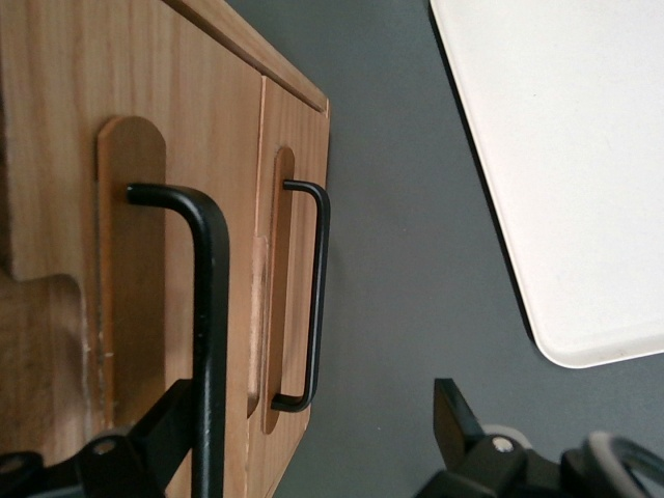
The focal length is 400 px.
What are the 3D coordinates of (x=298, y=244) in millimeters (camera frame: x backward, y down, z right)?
(-317, -4, -30)

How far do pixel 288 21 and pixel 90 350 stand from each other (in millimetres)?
362

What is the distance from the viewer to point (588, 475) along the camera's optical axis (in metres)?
0.084

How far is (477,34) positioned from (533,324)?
10.56 inches

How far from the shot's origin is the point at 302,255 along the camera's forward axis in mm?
329

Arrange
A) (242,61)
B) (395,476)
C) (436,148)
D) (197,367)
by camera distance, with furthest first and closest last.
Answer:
(395,476) > (436,148) > (242,61) > (197,367)

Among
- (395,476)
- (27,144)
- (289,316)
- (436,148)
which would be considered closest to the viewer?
(27,144)

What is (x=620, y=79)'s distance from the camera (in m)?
0.330

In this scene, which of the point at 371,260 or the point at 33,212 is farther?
the point at 371,260

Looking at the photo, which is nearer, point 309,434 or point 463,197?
point 463,197

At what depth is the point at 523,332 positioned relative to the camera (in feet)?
1.248

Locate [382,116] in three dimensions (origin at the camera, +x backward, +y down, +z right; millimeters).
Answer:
(-379, -126, 43)

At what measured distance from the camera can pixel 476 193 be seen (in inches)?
14.58

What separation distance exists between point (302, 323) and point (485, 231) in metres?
0.189

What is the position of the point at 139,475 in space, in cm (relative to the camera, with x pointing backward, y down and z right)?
(-8.8, 5.0, -4.4)

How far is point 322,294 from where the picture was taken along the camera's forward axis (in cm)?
28.6

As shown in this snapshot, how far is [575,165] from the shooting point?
0.348 m

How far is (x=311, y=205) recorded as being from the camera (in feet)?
1.121

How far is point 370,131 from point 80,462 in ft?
1.132

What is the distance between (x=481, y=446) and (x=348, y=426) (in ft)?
1.231

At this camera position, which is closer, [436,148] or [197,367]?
[197,367]

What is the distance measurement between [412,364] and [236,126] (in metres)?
0.304

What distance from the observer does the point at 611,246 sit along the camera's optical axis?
351 mm
